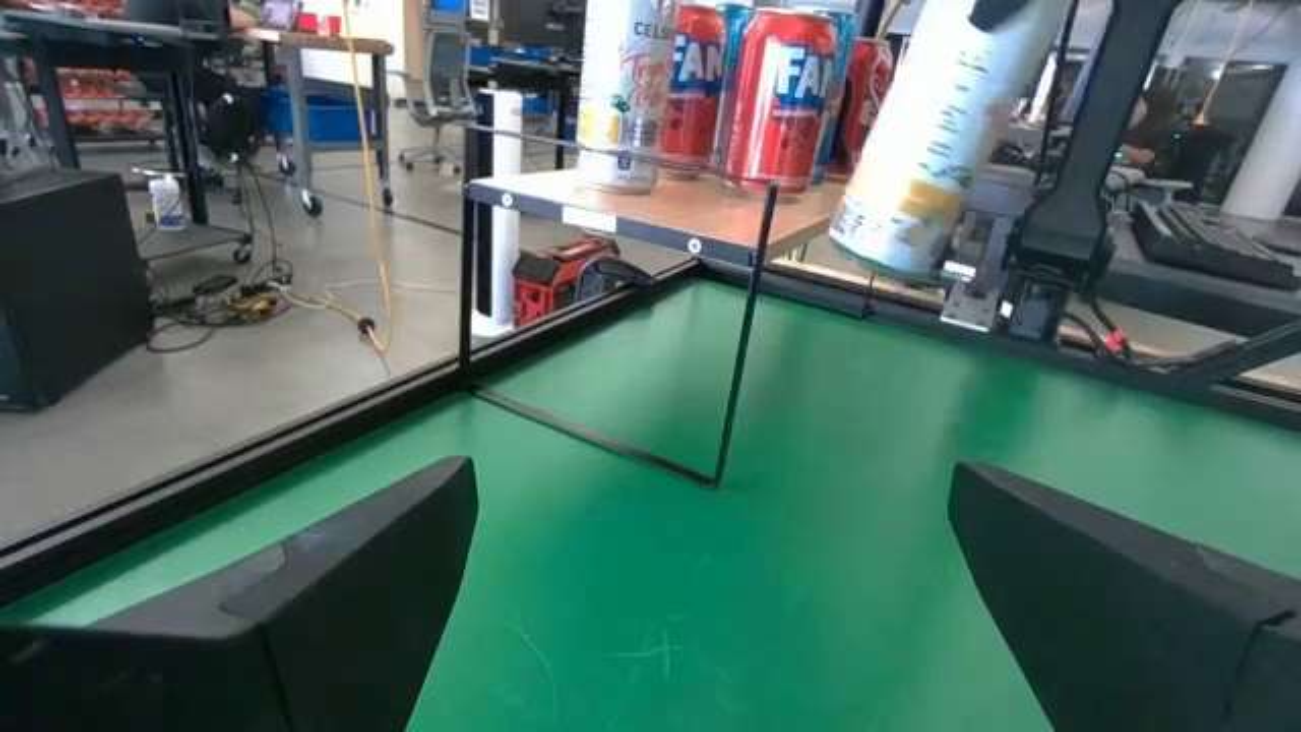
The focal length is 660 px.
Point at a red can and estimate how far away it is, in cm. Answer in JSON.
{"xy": [787, 47], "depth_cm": 42.6}
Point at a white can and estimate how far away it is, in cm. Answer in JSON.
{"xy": [978, 51], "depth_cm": 28.6}
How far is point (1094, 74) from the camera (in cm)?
52.3
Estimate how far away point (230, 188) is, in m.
3.844
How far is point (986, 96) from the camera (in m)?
0.293
